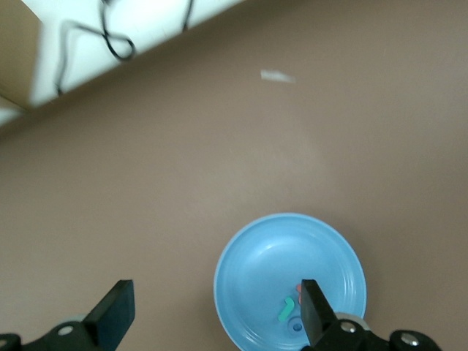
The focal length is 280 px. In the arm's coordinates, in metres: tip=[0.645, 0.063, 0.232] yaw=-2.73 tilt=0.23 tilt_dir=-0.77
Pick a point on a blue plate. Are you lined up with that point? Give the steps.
Blue plate: pixel (283, 248)
Spot straight below the gripper: (244, 243)
Gap right in the picture: about 0.054 m
Gap up in the picture: about -0.008 m
Picture right, in the arm's axes = (cos(yaw), sin(yaw)) = (cos(-2.73), sin(-2.73)) = (-0.916, -0.400)
Picture up, in the arm's axes = (-sin(yaw), cos(yaw)) = (0.400, -0.916)
Move = gap right * picture right + gap up * picture up = 0.054 * (-0.916, -0.400) + (-0.008) * (0.400, -0.916) = (-0.053, -0.014) m
Goal = tip + move = (0.645, 0.063) + (-0.053, -0.014) = (0.592, 0.049) m
Length of the move = sqrt((-0.053)^2 + (-0.014)^2) = 0.055 m
Lined up (within 0.02 m)? 0.055 >= 0.02, so no
